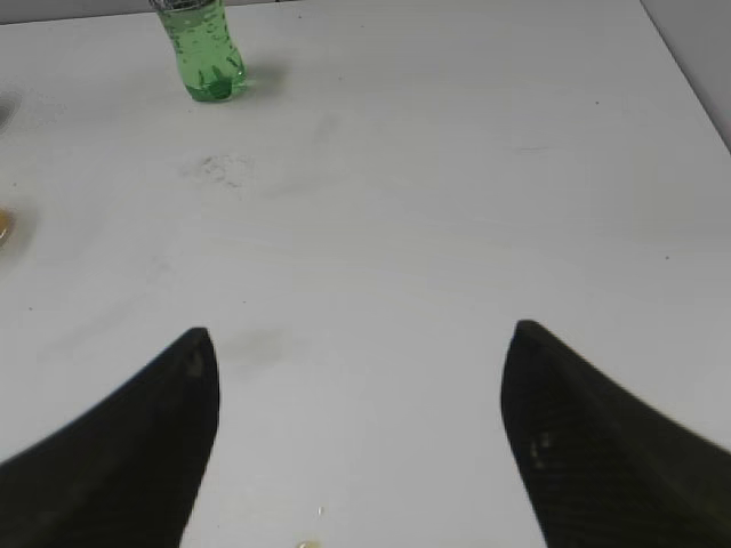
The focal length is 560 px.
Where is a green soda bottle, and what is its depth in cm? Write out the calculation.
Position in the image: (211, 69)
Endpoints: (176, 55), (229, 33)
Apparent size = sqrt((229 - 176)^2 + (55 - 33)^2) = 57 px
Actual size: about 5.1 cm
Distance from the camera = focal length * actual size / apparent size = 560 * 5.1 / 57 = 50.1 cm
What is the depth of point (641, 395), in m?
0.348
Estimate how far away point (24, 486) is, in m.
0.065
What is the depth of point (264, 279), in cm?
41.5
